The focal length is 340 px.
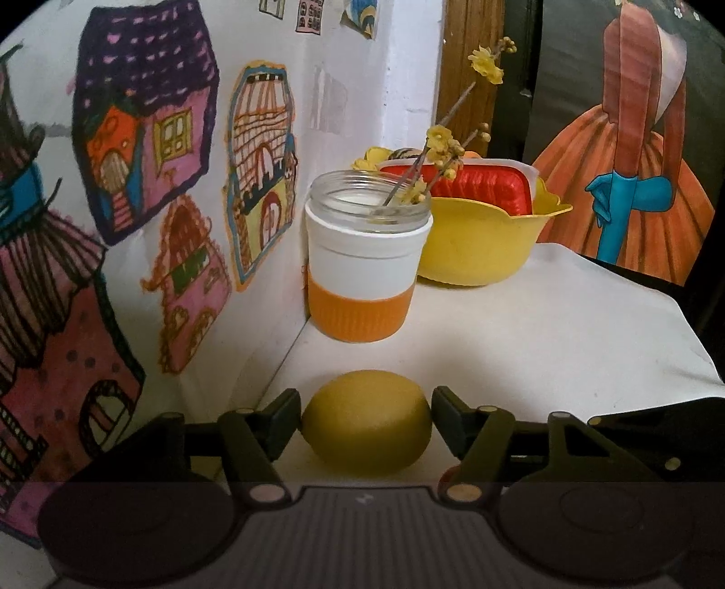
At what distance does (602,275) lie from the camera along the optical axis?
39.0 cm

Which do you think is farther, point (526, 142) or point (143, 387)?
point (526, 142)

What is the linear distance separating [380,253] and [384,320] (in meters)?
0.056

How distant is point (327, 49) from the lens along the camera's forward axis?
7.08 inches

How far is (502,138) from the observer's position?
55.5cm

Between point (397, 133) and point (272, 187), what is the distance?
1.056 feet

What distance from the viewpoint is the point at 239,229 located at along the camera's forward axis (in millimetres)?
132

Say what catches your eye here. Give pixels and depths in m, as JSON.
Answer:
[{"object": "smooth oval yellow lemon", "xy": [366, 421], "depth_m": 0.137}, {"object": "white-covered bench", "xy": [520, 344], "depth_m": 0.264}]

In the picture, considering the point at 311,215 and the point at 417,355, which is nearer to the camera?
the point at 311,215

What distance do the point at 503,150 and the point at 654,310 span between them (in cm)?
41.5

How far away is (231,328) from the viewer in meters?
0.141

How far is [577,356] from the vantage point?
10.04 inches

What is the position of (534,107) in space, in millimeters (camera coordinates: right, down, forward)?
(326, -401, 498)

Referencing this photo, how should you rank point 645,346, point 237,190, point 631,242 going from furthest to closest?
point 631,242, point 645,346, point 237,190

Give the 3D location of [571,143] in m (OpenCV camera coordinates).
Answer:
(0.414, -0.345, 0.520)

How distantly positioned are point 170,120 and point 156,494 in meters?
0.095

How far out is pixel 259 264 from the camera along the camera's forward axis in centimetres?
16.2

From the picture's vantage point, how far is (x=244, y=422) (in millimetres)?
97
